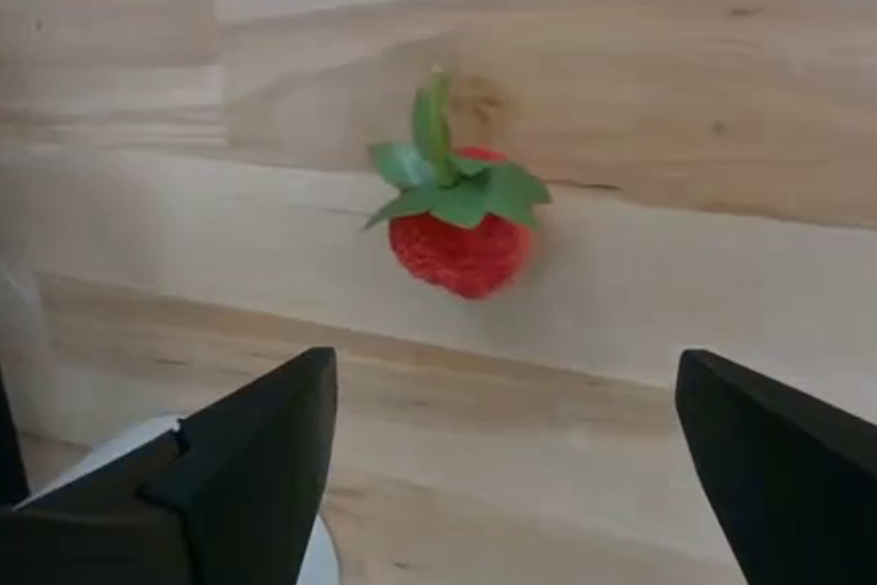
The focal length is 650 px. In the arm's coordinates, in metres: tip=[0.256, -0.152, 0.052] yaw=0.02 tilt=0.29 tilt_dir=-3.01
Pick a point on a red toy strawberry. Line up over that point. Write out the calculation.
Red toy strawberry: at (459, 213)
Where the gripper would land: (560, 250)
Error right in the image: about -0.021 m
Error up in the image: about 0.015 m
Image right, in the arm's axes = (cos(yaw), sin(yaw)) = (cos(0.02), sin(0.02)) = (1.000, 0.020)
Image up, in the arm's axes = (-sin(yaw), cos(yaw)) = (-0.020, 1.000)
Move = error right * image right + error up * image up = -0.021 * (1.000, 0.020) + 0.015 * (-0.020, 1.000) = (-0.021, 0.015) m
Target = tip + move = (0.256, -0.152) + (-0.021, 0.015) = (0.235, -0.137) m
Length of the move = sqrt((-0.021)^2 + 0.015^2) = 0.026 m
Lined up already (within 0.02 m)? 0.026 >= 0.02, so no
